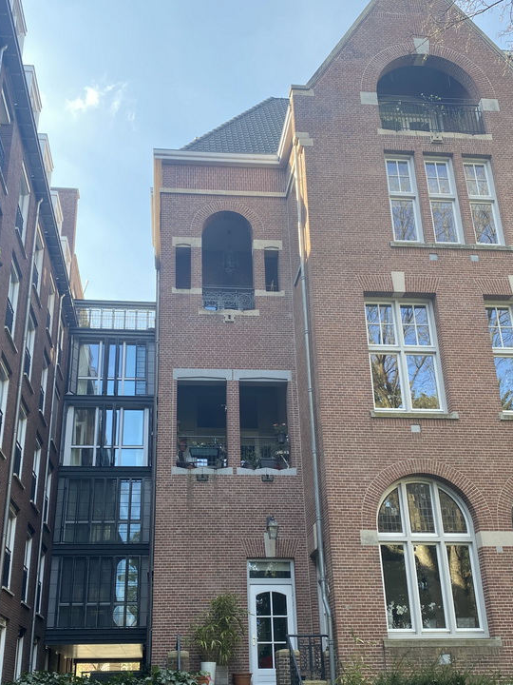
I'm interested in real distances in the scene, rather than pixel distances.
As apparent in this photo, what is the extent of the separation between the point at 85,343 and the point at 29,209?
7.08 metres

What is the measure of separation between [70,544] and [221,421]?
719 cm

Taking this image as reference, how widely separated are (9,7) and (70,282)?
14.5 meters

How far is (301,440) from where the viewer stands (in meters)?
18.3

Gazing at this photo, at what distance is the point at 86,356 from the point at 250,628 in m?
15.3

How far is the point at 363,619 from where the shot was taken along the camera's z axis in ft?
45.7

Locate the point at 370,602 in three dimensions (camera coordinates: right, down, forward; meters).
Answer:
(2.13, 4.83, 14.09)

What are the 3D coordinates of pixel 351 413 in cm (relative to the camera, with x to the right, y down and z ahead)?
(195, 146, 1581)

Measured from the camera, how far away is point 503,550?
14.7 metres

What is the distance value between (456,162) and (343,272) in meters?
4.36

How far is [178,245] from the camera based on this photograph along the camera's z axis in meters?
20.6

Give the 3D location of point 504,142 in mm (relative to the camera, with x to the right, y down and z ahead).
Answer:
(5997, -4814, 19315)

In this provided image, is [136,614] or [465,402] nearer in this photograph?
[465,402]

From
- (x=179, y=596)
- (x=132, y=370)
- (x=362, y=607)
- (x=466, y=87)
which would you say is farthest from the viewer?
(x=132, y=370)

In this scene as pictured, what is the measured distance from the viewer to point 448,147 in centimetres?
1907

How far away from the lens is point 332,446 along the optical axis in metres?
15.4

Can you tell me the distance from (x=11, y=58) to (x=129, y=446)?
42.3 ft

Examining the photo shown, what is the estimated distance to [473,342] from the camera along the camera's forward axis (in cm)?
1676

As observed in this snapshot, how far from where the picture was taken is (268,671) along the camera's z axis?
53.2 feet

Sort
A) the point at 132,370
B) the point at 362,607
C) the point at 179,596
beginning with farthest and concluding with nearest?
1. the point at 132,370
2. the point at 179,596
3. the point at 362,607

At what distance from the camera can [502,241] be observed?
18179mm

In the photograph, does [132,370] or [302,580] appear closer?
[302,580]

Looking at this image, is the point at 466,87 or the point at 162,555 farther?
the point at 466,87
